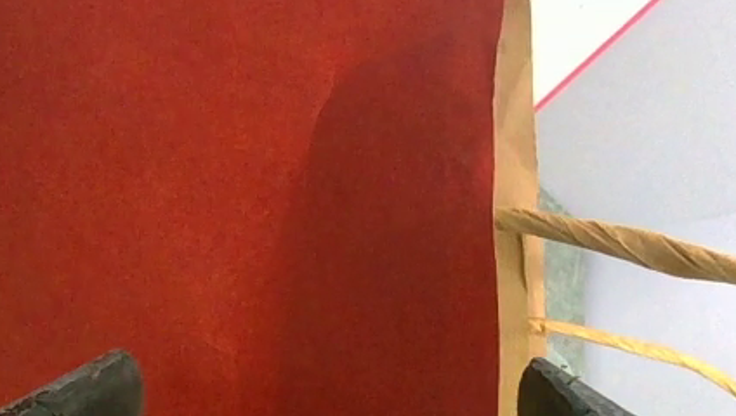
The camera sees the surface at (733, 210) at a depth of 912 millimeters.
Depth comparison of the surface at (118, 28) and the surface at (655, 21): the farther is the surface at (655, 21).
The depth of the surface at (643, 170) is 854 millimeters.
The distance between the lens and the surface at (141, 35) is 175 millimeters.
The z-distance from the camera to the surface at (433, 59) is 125 millimeters.
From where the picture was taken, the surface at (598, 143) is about 812 millimeters away.
